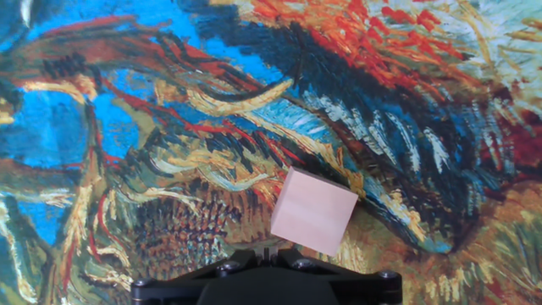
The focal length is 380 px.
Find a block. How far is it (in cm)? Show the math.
Position in the image: (315, 204)
Opposite edges: (300, 244), (324, 180)
Size in pixels = sqrt((324 - 300)^2 + (244 - 180)^2) = 68 px
True size: about 5.9 cm
Depth = focal length * true size / size in pixels = 380 * 5.9 / 68 = 33.0 cm
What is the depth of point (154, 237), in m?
0.38
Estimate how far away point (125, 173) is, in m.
0.38
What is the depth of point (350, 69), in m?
0.38
